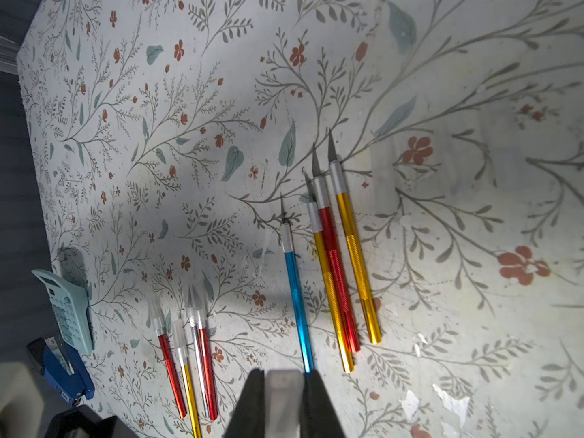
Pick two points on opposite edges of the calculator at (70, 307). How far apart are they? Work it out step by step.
Physical span ≈ 13.9 cm
Opposite edges: (55, 274), (91, 351)
Span in the image = sqrt((91 - 55)^2 + (351 - 274)^2) = 85 px
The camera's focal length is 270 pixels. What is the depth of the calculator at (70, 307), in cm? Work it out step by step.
Distance = focal length * physical span / span in the image = 270 * 13.9 / 85 = 44.2 cm
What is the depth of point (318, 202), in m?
0.19
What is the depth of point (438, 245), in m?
0.15
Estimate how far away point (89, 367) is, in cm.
49.9
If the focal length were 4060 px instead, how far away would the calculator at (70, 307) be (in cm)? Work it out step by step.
Distance = focal length * physical span / span in the image = 4060 * 13.9 / 85 = 663.9 cm
